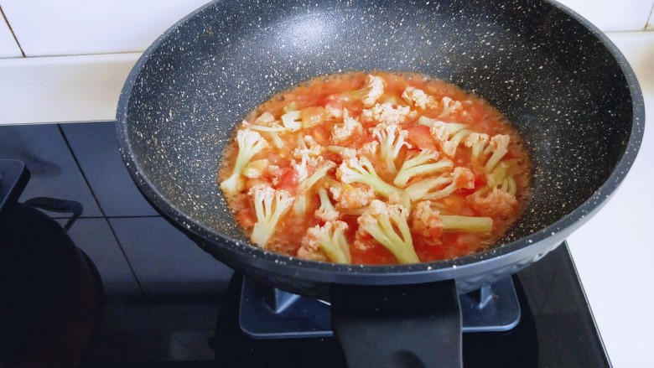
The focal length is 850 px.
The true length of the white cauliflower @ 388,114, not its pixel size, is 39mm.
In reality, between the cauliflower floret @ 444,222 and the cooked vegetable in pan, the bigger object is the cooked vegetable in pan.
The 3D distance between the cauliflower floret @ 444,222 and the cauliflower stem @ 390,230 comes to 37mm.
